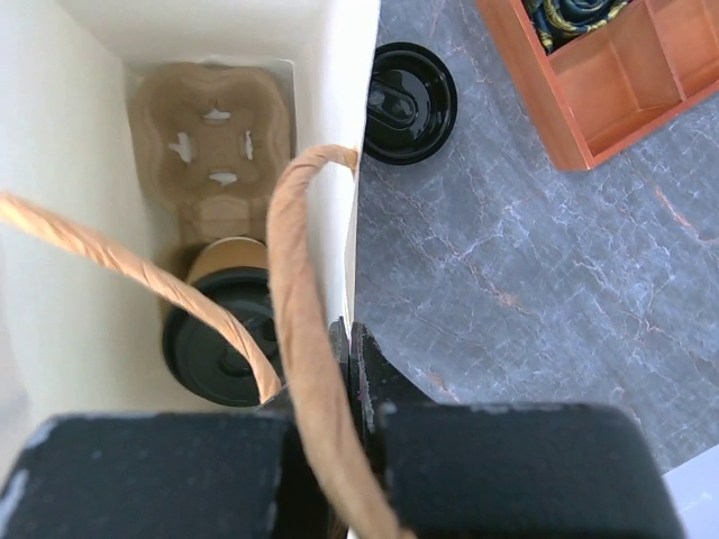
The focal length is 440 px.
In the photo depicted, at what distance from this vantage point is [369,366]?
102 millimetres

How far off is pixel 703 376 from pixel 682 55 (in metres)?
0.311

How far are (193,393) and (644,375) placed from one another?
0.426m

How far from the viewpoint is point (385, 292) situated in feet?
1.277

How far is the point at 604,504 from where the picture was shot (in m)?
0.030

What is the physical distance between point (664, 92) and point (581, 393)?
0.914ft

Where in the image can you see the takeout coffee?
(220, 337)

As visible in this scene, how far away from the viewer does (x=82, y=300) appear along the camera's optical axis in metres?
0.197

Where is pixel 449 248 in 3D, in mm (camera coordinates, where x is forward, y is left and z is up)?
(387, -81, 19)

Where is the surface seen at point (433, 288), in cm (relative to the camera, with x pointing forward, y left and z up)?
(39.3, -6.8, -1.6)

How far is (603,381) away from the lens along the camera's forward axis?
433mm

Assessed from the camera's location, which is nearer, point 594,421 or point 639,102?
point 594,421

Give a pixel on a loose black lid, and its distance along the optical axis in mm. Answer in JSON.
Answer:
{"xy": [410, 87], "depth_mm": 352}

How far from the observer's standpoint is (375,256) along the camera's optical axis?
0.382 meters

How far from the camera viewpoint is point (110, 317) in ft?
0.708

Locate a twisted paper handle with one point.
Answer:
(297, 281)

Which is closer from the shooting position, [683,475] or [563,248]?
[563,248]

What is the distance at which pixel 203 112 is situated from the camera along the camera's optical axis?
263mm

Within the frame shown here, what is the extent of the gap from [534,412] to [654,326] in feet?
1.581

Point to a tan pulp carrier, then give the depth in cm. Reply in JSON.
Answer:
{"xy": [215, 136], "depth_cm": 27.4}
